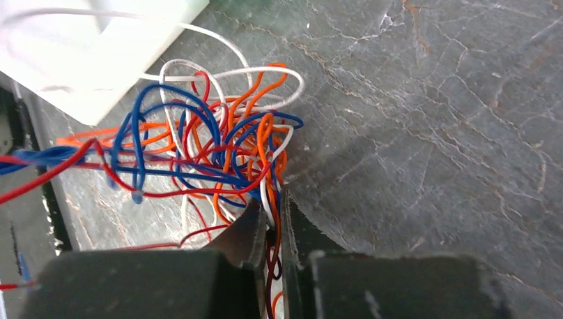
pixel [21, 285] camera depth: 0.288 meters
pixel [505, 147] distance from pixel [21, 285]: 0.401 meters
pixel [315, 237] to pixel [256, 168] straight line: 0.058 meters
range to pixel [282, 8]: 0.163 meters
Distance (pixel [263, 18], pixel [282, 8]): 0.013 meters
